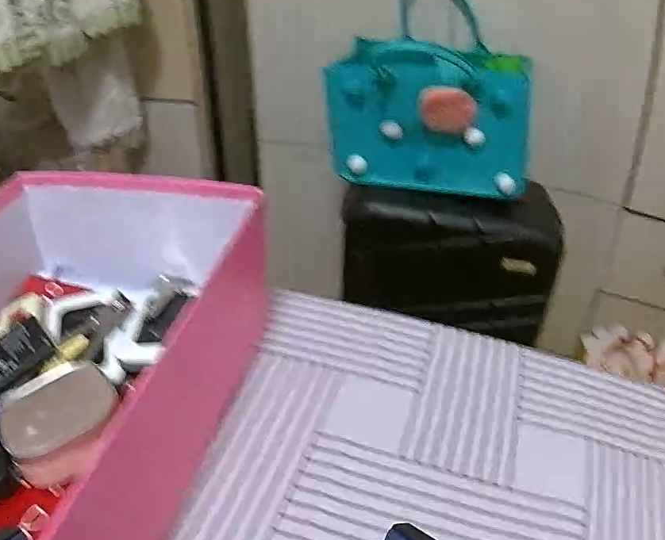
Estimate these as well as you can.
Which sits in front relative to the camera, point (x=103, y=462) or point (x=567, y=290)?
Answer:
point (x=103, y=462)
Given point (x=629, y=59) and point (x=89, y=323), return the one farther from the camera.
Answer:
point (x=629, y=59)
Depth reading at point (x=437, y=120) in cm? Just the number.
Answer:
82.8
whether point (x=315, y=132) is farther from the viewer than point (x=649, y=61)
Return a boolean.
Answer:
True
